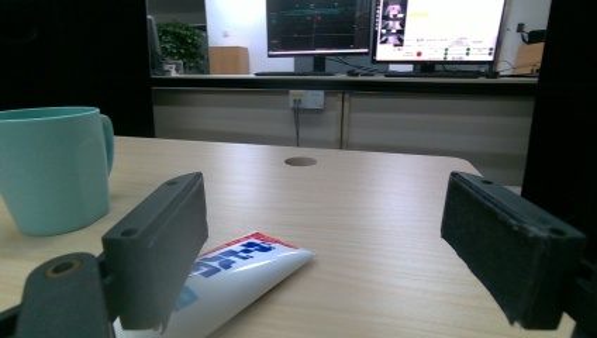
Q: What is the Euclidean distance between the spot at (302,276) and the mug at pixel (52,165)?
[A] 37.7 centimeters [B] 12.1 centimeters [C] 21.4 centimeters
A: C
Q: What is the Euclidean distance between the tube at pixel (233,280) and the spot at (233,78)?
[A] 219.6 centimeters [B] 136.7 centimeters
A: B
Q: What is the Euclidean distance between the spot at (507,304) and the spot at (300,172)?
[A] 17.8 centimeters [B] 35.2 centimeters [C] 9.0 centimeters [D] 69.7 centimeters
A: B
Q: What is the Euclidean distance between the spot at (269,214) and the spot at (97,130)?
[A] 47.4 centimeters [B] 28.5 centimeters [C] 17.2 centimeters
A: C
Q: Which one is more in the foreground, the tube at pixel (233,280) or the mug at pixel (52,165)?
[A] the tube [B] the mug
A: A
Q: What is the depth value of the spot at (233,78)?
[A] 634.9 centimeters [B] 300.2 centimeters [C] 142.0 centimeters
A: C
